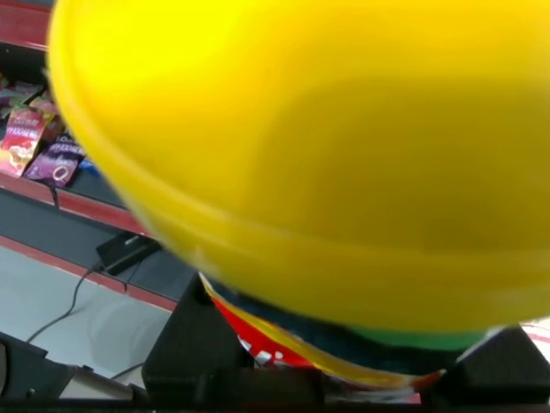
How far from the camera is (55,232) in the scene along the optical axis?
127.8 centimetres

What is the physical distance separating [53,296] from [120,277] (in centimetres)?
28.8

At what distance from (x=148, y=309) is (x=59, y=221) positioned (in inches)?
17.36

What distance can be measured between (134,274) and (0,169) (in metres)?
0.437

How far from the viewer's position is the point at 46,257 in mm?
1269

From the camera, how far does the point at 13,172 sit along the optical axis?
2.744 ft

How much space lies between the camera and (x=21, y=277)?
50.67 inches

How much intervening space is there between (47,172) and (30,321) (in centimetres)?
65.7

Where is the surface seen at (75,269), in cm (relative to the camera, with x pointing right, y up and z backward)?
(-62.7, -19.7, -121.7)

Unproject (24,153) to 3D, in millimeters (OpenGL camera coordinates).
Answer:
(-541, 115, -844)

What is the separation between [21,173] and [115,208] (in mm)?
250

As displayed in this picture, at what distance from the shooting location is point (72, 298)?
1.226 meters

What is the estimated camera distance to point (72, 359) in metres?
1.152

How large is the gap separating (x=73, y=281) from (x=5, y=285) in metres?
0.237

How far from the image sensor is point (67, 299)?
122.8cm

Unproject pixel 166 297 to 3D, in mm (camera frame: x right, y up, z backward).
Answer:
(-305, -258, -1081)

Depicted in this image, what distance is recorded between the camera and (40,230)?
129.6 centimetres

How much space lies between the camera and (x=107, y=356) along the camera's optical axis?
1.132 meters
